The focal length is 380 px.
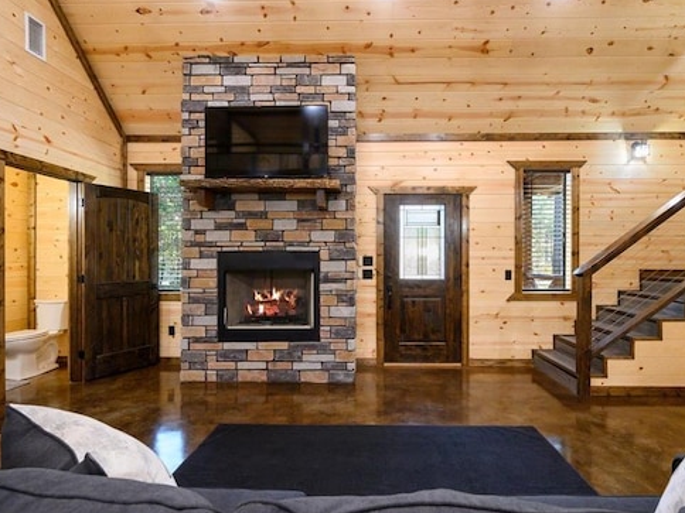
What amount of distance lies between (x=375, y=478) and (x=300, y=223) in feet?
8.28

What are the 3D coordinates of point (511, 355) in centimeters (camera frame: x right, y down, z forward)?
(201, 117, 442)

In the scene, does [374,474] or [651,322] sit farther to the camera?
[651,322]

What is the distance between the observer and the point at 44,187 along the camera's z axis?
4.81 metres

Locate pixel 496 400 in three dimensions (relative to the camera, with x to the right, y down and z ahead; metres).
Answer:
(1.39, 1.30, 3.37)

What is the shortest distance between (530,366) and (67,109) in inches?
222

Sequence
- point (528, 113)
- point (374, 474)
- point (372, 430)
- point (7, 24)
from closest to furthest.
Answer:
point (374, 474), point (372, 430), point (7, 24), point (528, 113)

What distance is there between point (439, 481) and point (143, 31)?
4.59 metres

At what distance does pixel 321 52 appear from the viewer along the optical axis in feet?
13.0

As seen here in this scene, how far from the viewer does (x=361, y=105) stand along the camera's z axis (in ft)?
14.2

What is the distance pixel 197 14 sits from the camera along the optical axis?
3.71m

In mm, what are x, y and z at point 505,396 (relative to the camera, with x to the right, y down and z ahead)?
(1520, 1297, 3459)

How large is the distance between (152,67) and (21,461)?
4257 millimetres

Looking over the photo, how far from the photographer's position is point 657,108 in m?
4.13

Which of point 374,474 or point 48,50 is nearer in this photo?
point 374,474

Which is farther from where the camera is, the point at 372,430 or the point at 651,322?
the point at 651,322

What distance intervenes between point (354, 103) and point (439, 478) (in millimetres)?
3393

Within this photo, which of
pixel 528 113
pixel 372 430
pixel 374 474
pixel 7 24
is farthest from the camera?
pixel 528 113

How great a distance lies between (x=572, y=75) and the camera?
3.93 m

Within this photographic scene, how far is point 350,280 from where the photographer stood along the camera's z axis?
13.0ft

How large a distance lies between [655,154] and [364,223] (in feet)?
11.6

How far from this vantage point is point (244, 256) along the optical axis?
4.03 m

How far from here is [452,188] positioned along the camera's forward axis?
4.48 metres
